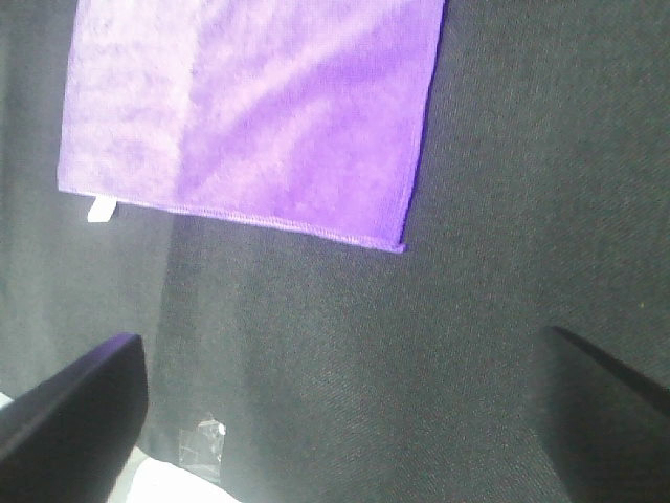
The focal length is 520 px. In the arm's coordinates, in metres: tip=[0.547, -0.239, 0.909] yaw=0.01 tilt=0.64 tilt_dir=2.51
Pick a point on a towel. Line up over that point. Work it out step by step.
Towel: pixel (262, 112)
Spot straight below the gripper: (495, 299)
Offset right in the image ≈ -0.142 m
Offset up in the image ≈ 0.106 m
Image right, in the arm's axes = (cos(yaw), sin(yaw)) = (cos(0.01), sin(0.01)) = (1.000, 0.010)
Image up, in the arm's axes = (-sin(yaw), cos(yaw)) = (-0.010, 1.000)
Move = offset right · image right + offset up · image up = -0.142 · (1.000, 0.010) + 0.106 · (-0.010, 1.000) = (-0.143, 0.105) m
Target = tip + move = (0.547, -0.239) + (-0.143, 0.105) = (0.404, -0.134) m
Length of the move = √((-0.143)² + 0.105²) = 0.177 m
Lined up to begin with (within 0.02 m)? 0.177 ≥ 0.02, so no
